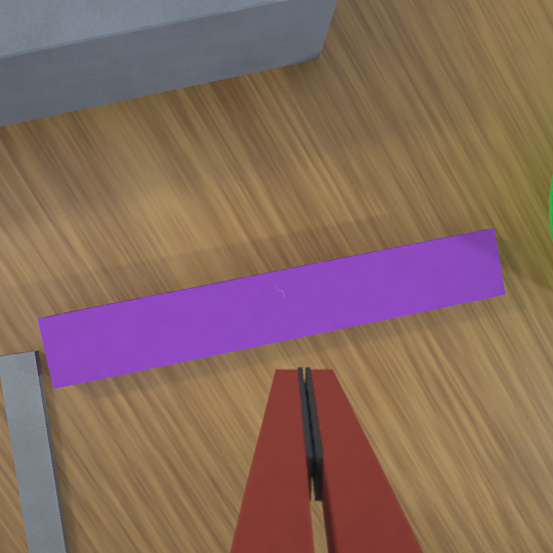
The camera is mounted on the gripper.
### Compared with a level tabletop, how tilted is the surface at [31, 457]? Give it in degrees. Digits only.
0

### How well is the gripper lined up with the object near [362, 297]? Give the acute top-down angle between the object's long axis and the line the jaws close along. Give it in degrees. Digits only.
11

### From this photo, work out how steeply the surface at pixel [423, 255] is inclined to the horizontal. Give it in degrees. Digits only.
0

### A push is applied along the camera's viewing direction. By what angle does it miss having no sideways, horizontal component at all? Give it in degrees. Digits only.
4

